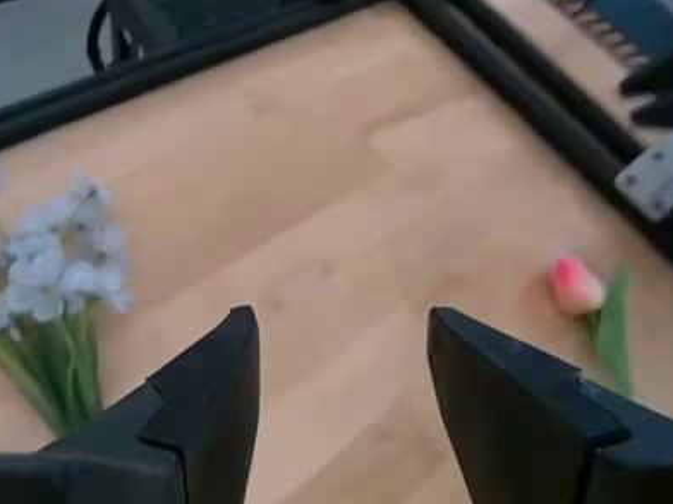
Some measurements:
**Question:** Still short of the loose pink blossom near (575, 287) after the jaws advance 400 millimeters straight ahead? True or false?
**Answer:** False

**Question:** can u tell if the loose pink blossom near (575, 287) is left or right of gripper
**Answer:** Right, no doubt.

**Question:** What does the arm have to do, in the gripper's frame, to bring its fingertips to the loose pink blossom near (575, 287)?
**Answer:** Move 203 millimeters right, 116 millimeters down and 282 millimeters forward.

